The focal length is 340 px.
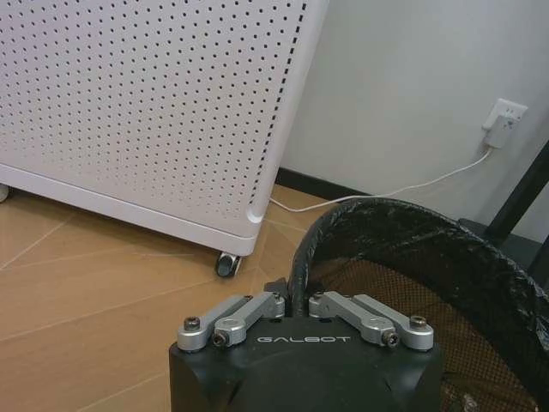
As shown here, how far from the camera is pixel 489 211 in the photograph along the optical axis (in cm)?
103.7

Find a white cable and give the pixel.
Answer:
(440, 178)

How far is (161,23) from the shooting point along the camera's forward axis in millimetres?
468

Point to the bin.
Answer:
[386, 217]

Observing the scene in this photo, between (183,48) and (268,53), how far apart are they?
123mm

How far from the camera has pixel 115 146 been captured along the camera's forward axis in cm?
56.5

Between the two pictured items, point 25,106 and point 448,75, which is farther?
point 448,75

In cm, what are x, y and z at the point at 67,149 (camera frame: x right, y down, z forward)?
(-35.8, -10.6, 58.0)

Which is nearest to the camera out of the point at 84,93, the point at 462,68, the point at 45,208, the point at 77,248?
the point at 84,93

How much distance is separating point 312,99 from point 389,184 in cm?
34.8

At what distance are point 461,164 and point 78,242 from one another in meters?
1.001

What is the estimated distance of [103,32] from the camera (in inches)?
19.00

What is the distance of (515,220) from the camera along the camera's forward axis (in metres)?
0.915

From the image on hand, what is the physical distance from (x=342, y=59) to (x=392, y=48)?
0.422 ft

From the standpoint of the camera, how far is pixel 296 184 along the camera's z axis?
1069mm

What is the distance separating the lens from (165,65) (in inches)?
19.46

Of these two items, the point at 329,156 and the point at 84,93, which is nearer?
the point at 84,93

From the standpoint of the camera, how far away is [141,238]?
0.691 m

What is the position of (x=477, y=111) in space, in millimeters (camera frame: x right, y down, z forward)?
(553, -273, 914)
